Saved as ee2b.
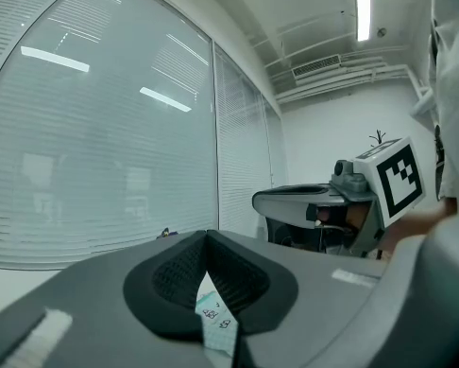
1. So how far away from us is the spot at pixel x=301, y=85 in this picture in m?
2.13 meters
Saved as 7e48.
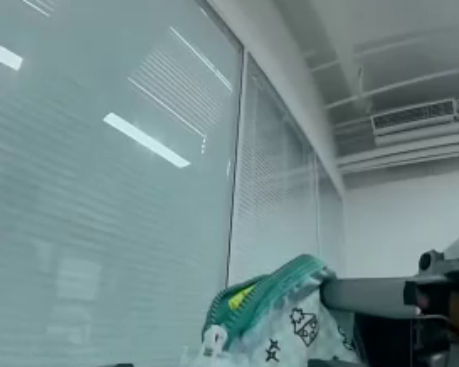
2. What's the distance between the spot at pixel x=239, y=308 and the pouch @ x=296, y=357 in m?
0.05 meters
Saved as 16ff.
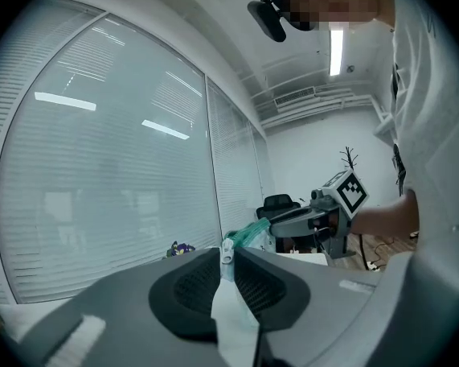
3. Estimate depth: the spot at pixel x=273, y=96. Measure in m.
2.46 meters
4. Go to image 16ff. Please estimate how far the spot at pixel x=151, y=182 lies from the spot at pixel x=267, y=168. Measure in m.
2.25 meters
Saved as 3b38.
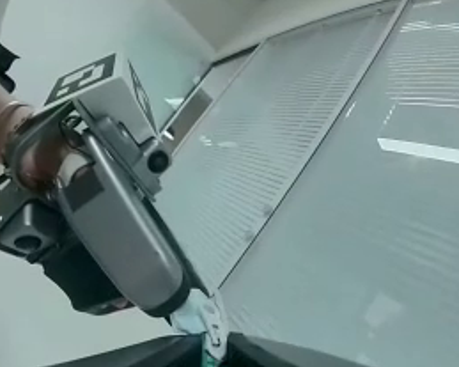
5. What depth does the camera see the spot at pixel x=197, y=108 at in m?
2.51 meters
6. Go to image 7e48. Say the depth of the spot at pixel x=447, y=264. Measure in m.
0.17 meters
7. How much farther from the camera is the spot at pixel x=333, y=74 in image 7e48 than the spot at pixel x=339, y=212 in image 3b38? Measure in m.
1.95 meters
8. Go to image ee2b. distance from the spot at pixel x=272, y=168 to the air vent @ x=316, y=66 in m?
1.91 meters
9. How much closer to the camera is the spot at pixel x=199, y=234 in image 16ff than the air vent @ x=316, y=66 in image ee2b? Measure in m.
1.06 meters
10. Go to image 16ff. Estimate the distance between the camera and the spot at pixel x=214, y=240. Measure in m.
0.76 meters
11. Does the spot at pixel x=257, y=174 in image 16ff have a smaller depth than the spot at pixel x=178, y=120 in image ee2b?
no
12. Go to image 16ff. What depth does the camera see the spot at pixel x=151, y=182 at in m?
0.48 meters
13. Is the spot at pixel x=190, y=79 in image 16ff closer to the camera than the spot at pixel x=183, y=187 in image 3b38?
yes
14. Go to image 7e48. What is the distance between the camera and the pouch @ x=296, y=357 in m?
0.14 meters
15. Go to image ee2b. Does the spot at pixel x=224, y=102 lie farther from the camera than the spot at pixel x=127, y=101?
yes
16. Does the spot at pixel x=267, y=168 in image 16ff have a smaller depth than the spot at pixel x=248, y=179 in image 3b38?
no
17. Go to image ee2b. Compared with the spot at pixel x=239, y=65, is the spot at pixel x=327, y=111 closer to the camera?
no
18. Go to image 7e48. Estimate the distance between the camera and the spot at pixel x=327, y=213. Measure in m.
2.11 meters
